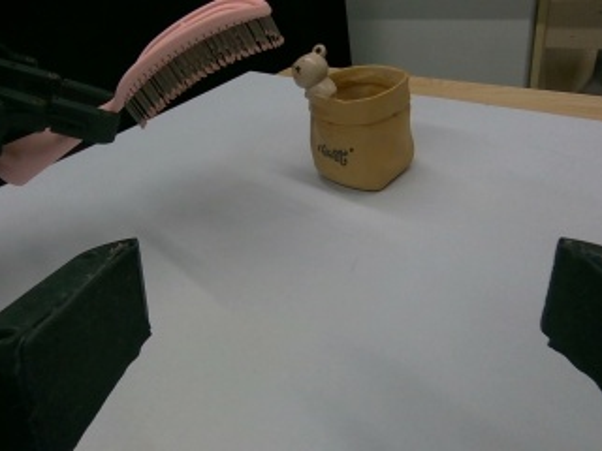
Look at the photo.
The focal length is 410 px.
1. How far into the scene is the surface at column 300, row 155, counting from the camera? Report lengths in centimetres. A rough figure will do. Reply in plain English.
From where the picture was taken, the surface at column 300, row 155 is about 40 centimeters away.
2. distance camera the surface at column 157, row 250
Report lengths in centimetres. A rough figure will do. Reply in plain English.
The camera sees the surface at column 157, row 250 at a depth of 32 centimeters.
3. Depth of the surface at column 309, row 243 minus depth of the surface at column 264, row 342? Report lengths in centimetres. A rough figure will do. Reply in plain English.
The depth of the surface at column 309, row 243 minus the depth of the surface at column 264, row 342 comes out to 6 centimeters.
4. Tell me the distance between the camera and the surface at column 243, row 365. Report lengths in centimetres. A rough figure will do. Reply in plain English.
In this image, the depth of the surface at column 243, row 365 is roughly 22 centimeters.
